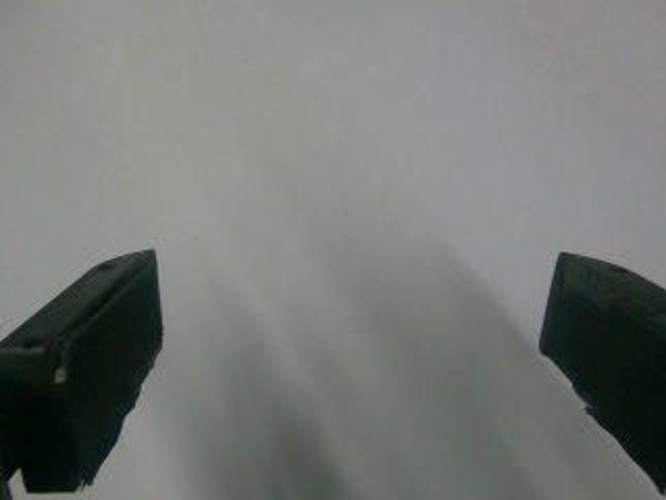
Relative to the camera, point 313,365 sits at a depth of 15.6 centimetres.
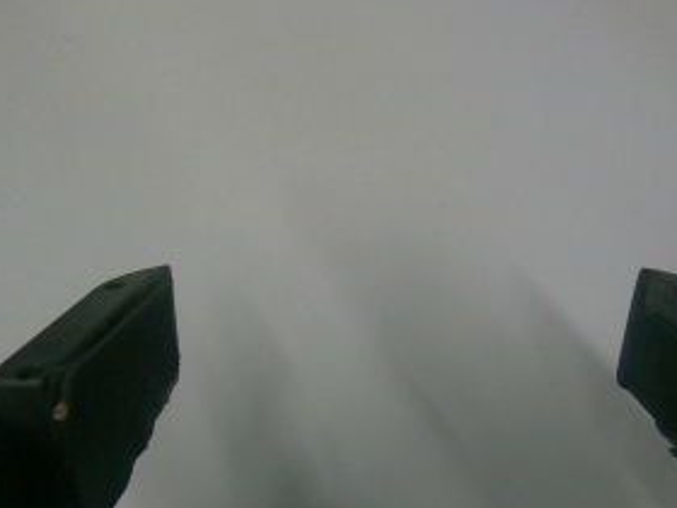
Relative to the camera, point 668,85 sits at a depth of 21.4 centimetres.
